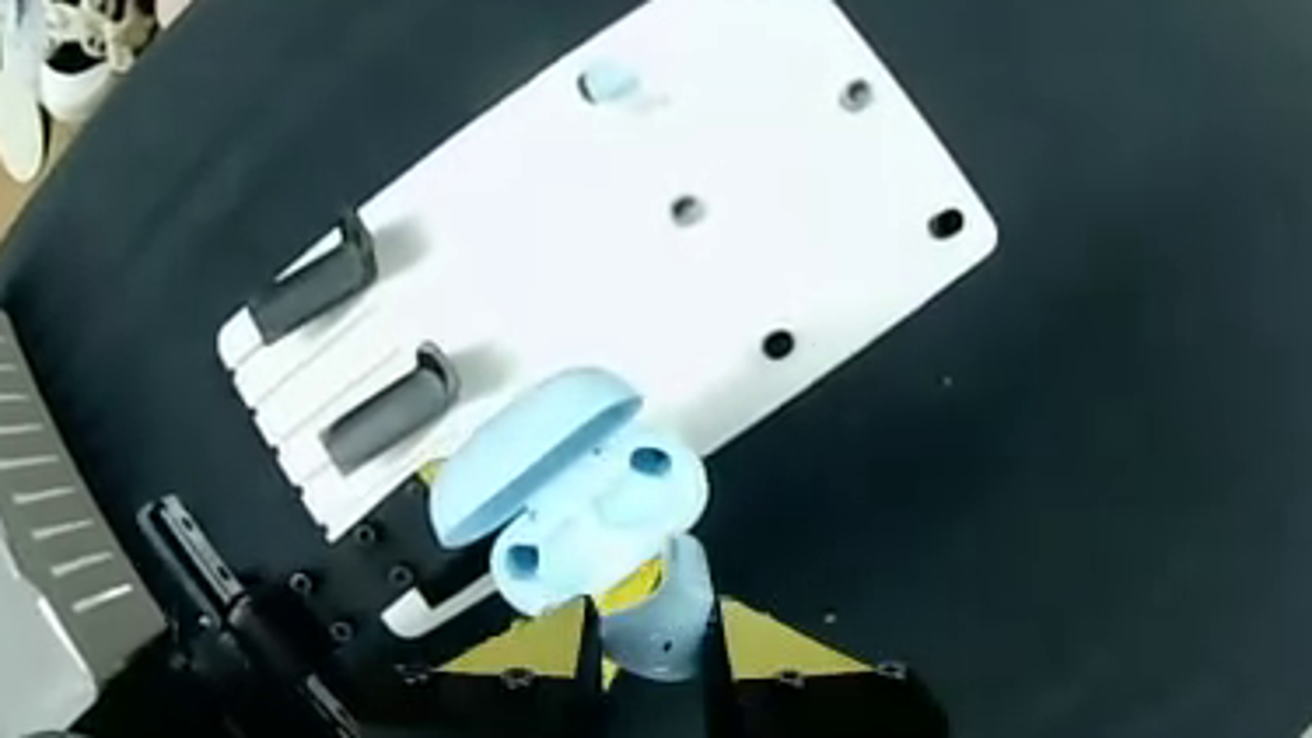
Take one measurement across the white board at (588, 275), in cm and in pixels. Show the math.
True size ~ 15.8 cm
Endpoints: (479, 119), (710, 448)
Apparent size = sqrt((710 - 479)**2 + (448 - 119)**2) = 402 px
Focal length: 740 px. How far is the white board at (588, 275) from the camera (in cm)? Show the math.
Distance = focal length * true size / apparent size = 740 * 15.8 / 402 = 29.1 cm
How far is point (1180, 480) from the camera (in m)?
0.270
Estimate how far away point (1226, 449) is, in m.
0.268
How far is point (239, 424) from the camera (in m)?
0.298
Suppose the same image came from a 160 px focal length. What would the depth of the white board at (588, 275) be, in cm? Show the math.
Distance = focal length * true size / apparent size = 160 * 15.8 / 402 = 6.3 cm
